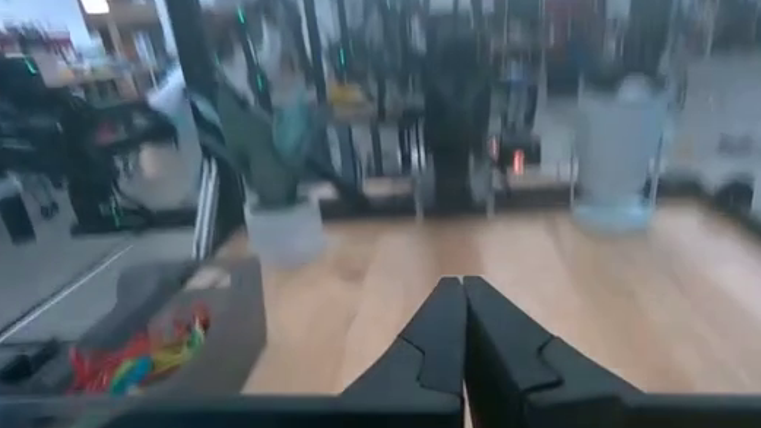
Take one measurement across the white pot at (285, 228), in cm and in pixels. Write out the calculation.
Actual size: about 9.6 cm
Edge pixels: (248, 235), (324, 233)
Size in the image = sqrt((324 - 248)^2 + (235 - 233)^2) = 76 px
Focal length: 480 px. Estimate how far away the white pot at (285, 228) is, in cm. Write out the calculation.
Distance from the camera = focal length * actual size / size in the image = 480 * 9.6 / 76 = 60.6 cm
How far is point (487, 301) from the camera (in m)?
0.094
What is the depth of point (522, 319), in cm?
8.6
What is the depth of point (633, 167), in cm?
62.7
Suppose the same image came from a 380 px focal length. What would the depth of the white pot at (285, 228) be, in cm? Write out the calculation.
Distance from the camera = focal length * actual size / size in the image = 380 * 9.6 / 76 = 48.0 cm
